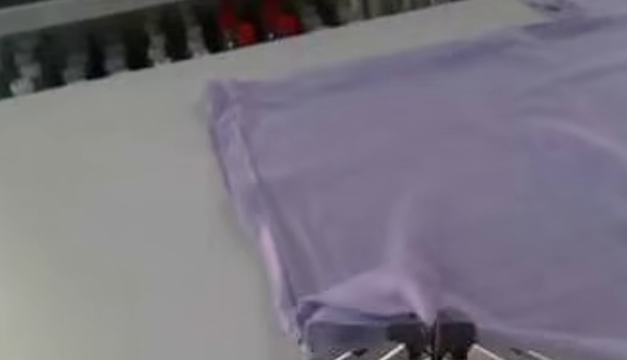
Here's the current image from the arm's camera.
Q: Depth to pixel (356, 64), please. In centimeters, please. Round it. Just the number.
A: 56
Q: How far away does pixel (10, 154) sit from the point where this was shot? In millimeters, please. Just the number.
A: 514
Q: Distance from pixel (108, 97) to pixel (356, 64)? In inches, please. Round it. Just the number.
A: 9
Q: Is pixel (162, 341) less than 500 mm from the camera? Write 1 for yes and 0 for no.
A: 1
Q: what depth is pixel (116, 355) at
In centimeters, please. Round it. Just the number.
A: 33
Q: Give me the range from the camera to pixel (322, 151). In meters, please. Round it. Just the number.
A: 0.46
